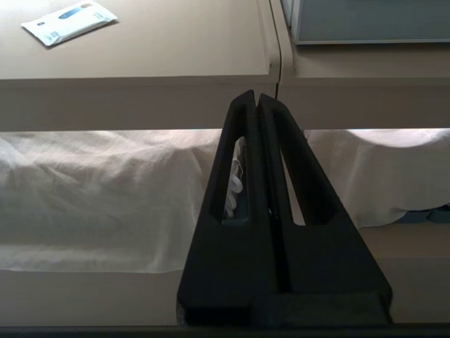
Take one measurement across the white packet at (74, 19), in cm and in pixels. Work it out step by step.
True size ~ 11.9 cm
Edges: (35, 35), (105, 8)
Size in pixels = sqrt((105 - 35)**2 + (35 - 8)**2) = 75 px
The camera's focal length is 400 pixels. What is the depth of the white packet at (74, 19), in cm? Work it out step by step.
Depth = focal length * true size / size in pixels = 400 * 11.9 / 75 = 63.5 cm
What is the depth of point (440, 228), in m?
0.908
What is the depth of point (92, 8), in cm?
66.1
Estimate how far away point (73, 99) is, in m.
0.550
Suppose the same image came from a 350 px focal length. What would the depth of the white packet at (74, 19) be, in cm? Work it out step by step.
Depth = focal length * true size / size in pixels = 350 * 11.9 / 75 = 55.5 cm
